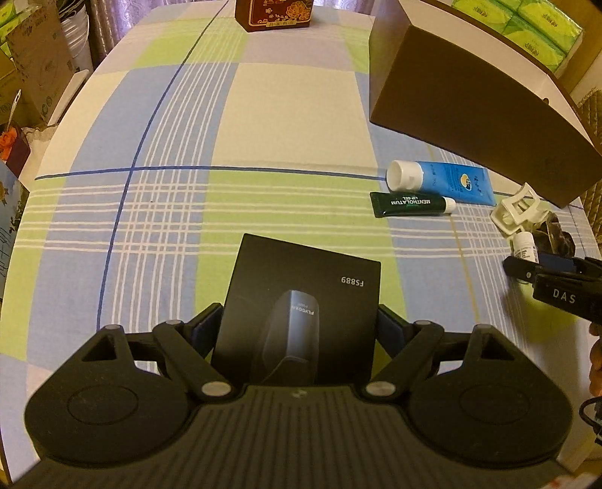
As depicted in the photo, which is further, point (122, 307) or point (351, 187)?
point (351, 187)

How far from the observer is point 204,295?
17.5cm

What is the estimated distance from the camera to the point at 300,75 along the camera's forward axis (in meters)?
0.29

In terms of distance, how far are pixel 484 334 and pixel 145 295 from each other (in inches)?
7.50

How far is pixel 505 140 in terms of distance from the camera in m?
0.23

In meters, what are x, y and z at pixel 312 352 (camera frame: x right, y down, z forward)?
(0.005, 0.045, 0.106)

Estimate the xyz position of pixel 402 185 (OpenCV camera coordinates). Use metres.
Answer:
(0.087, -0.047, 0.223)

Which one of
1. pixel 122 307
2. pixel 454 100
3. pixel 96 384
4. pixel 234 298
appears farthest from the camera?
pixel 454 100

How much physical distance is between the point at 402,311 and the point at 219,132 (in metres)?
0.21

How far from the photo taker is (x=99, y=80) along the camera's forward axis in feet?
0.82

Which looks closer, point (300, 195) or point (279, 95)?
point (300, 195)

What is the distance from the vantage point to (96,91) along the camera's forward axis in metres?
0.24

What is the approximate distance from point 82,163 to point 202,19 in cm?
33.1

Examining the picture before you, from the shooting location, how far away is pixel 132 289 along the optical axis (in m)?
0.17

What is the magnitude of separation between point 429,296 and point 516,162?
21.5 cm

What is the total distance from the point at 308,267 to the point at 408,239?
4.88 inches

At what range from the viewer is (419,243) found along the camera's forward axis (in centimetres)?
21.9

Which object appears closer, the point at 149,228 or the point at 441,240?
the point at 149,228

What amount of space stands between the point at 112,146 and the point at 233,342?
224 mm

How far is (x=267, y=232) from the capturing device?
0.20 metres

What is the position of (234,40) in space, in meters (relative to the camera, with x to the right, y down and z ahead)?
(-0.091, -0.281, 0.313)

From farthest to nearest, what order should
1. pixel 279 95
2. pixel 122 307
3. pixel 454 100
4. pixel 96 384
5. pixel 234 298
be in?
1. pixel 279 95
2. pixel 454 100
3. pixel 122 307
4. pixel 234 298
5. pixel 96 384

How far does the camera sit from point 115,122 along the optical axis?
0.23m
